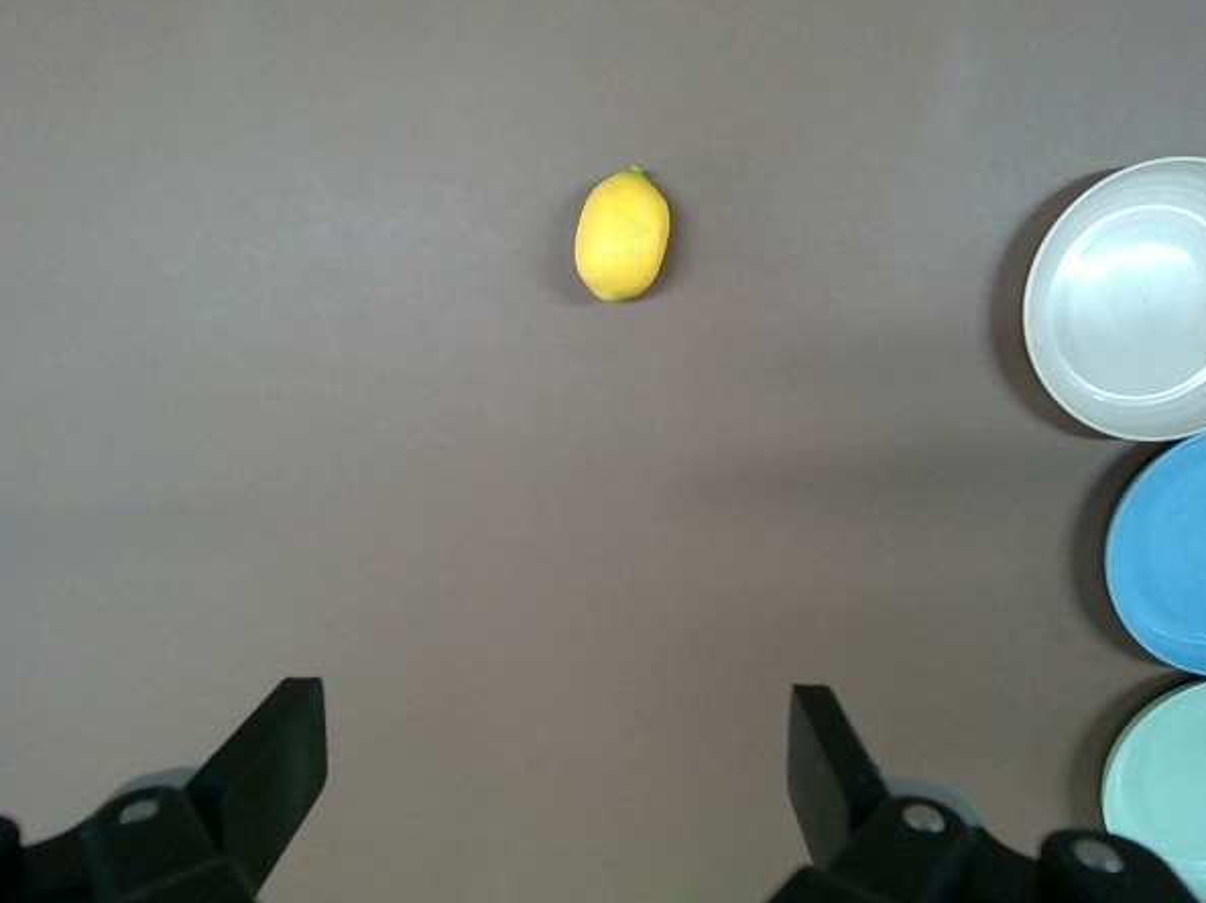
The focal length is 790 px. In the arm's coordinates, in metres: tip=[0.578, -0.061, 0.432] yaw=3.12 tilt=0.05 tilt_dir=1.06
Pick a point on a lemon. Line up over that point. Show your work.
Lemon: pixel (623, 234)
Spot straight below the gripper: (609, 430)
Error right in the image ≈ 0.013 m
Error up in the image ≈ 0.138 m
Image right, in the arm's axes = (cos(yaw), sin(yaw)) = (cos(3.12), sin(3.12)) = (-1.000, 0.022)
Image up, in the arm's axes = (-sin(yaw), cos(yaw)) = (-0.022, -1.000)
Move = error right × image right + error up × image up = 0.013 × (-1.000, 0.022) + 0.138 × (-0.022, -1.000) = (-0.016, -0.138) m
New position = tip + move = (0.578, -0.061) + (-0.016, -0.138) = (0.562, -0.199) m
Distance to move = √((-0.016)² + (-0.138)²) = 0.139 m
Already lined up (within 0.02 m)? 0.139 ≥ 0.02, so no
